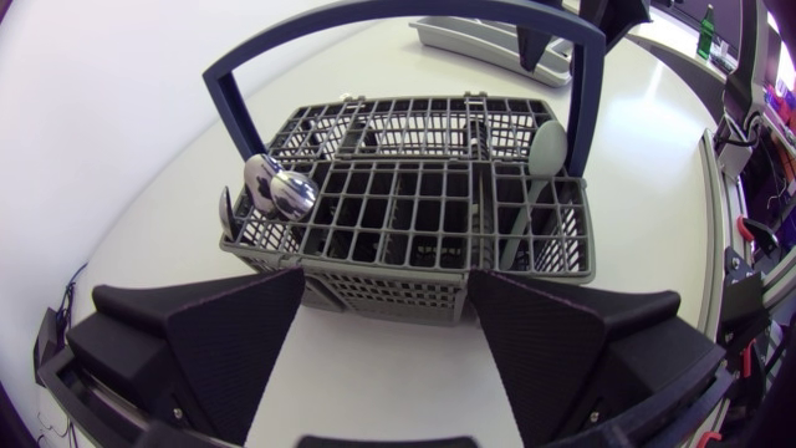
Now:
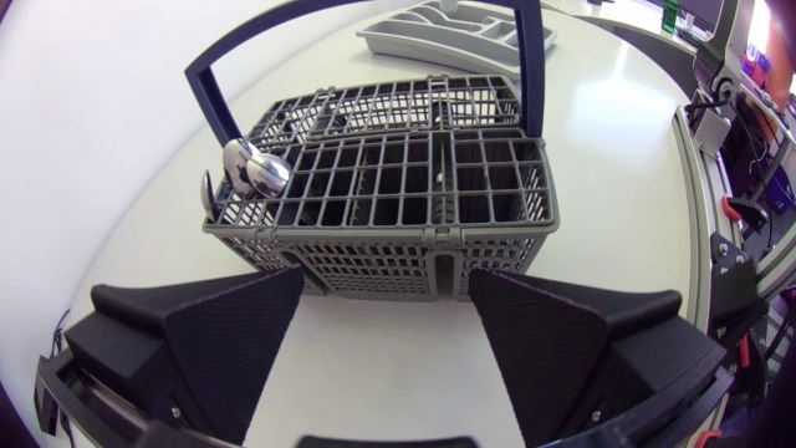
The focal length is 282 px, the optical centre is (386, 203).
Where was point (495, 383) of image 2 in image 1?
hidden
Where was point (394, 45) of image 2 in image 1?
[447, 39]
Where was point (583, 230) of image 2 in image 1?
[613, 230]
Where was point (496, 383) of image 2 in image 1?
hidden
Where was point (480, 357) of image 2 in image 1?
hidden
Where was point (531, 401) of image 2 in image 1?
on the gripper
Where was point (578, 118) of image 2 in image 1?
[615, 130]
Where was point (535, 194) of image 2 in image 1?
moved
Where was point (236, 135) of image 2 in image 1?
moved
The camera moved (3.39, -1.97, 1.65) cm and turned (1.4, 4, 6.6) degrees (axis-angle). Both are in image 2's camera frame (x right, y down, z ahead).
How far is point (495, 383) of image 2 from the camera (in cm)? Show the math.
Match in image 1: hidden, so can't triangulate
Depth by eye ~ 17.1 cm
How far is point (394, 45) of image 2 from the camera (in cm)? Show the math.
Match in image 1: (447, 39)
Lens distortion: too large to triangulate
Depth by eye ~ 48.9 cm
